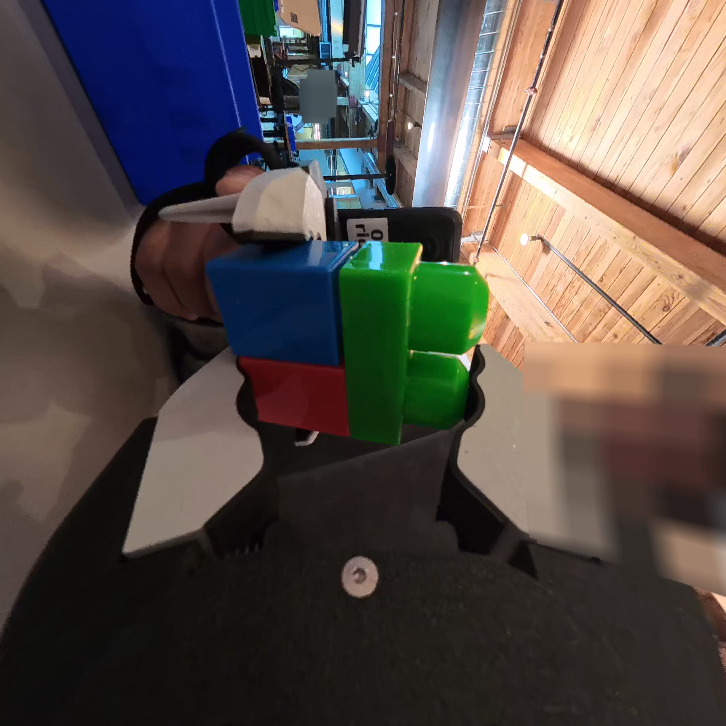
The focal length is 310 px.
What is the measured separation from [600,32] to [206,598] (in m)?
4.174

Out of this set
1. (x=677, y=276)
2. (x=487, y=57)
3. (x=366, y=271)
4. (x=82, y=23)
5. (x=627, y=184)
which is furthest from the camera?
(x=487, y=57)

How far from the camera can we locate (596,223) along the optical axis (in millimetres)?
2405

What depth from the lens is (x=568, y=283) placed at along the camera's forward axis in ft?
10.417

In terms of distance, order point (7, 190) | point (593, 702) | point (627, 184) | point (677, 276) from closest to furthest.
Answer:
1. point (593, 702)
2. point (7, 190)
3. point (677, 276)
4. point (627, 184)

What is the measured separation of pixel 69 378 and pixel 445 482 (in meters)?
0.214

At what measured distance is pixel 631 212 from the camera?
2.330m

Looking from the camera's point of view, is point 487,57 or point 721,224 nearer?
point 721,224

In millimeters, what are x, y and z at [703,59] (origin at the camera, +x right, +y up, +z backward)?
(2134, 1900, -1920)

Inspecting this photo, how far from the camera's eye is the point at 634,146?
2394 millimetres

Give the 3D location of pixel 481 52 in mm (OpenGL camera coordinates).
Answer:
(1087, 2833, -2809)

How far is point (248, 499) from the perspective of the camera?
0.066 meters

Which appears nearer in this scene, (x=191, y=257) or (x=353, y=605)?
(x=353, y=605)

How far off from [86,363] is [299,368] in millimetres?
175

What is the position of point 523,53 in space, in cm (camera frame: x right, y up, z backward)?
(160.9, 309.8, -308.1)

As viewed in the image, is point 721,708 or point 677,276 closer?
point 721,708

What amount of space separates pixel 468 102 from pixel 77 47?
3966mm

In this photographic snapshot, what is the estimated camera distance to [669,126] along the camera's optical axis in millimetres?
2143

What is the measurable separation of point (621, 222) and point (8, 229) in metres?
3.083

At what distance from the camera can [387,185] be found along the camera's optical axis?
3.605 metres

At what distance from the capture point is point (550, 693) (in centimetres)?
3.8

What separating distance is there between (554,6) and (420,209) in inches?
173.91

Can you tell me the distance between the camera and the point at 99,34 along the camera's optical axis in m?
0.203
